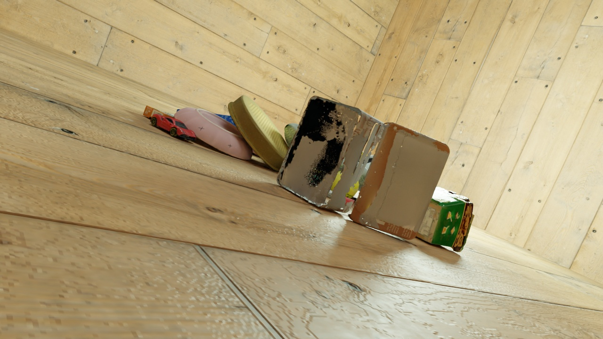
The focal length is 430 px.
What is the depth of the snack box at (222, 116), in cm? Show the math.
Opposite edges: (177, 109), (234, 123)
Physical size parallel to the image plane: about 15.3 cm
Size in the image = sqrt((234 - 177)^2 + (123 - 109)^2) = 59 px
Depth = focal length * physical size / size in the image = 430 * 15.3 / 59 = 111.5 cm
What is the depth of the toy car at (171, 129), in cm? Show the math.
Opposite edges: (152, 115), (195, 139)
Physical size parallel to the image plane: about 9.7 cm
Size in the image = sqrt((195 - 152)^2 + (139 - 115)^2) = 49 px
Depth = focal length * physical size / size in the image = 430 * 9.7 / 49 = 85.1 cm
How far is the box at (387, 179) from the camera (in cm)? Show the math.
Opposite edges: (293, 138), (432, 195)
Physical size parallel to the image plane: about 25.8 cm
Size in the image = sqrt((432 - 293)^2 + (195 - 138)^2) = 150 px
Depth = focal length * physical size / size in the image = 430 * 25.8 / 150 = 74.0 cm
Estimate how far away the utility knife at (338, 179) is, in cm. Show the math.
Opposite edges: (332, 182), (359, 184)
Physical size parallel to the image plane: about 7.0 cm
Size in the image = sqrt((359 - 332)^2 + (184 - 182)^2) = 27 px
Depth = focal length * physical size / size in the image = 430 * 7.0 / 27 = 111.5 cm
